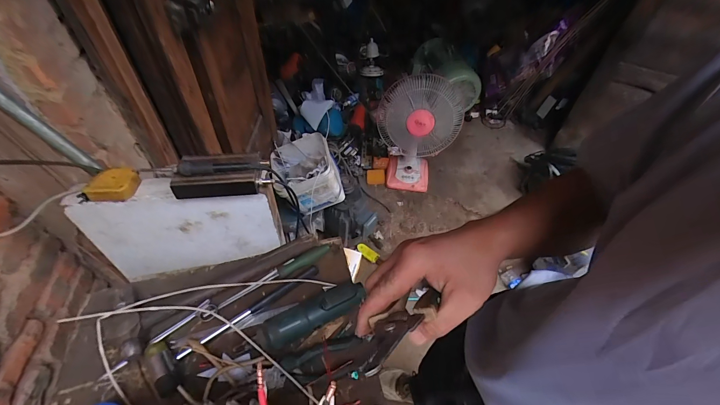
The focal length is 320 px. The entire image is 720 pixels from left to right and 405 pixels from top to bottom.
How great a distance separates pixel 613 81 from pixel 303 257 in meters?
1.762

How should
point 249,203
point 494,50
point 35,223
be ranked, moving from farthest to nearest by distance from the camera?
point 494,50, point 35,223, point 249,203

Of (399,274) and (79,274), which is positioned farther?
(79,274)

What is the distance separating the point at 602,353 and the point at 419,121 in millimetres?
1339

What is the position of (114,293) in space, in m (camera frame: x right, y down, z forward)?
(-0.410, 0.152, 0.532)

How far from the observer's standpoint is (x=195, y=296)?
539 millimetres

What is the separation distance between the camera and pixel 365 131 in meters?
1.957

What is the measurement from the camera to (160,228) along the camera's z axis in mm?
631

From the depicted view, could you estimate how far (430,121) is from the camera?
146.5cm

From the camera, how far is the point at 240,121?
3.796 feet

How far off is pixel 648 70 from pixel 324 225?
149.8cm

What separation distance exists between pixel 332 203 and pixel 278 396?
823mm

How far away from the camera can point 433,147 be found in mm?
1576

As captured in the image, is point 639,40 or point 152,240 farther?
point 639,40

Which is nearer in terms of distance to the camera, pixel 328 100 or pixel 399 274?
pixel 399 274

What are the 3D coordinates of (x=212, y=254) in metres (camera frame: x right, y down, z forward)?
(-0.328, 0.116, 0.709)

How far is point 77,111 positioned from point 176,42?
0.285m

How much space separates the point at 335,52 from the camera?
1963 millimetres

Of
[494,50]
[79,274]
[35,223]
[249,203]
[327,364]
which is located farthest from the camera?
[494,50]

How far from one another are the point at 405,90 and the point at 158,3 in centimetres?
92.5

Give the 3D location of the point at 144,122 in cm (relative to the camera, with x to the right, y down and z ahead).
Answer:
(-53.9, -20.0, 79.4)

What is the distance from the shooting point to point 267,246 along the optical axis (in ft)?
2.349

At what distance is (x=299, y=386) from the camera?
466mm
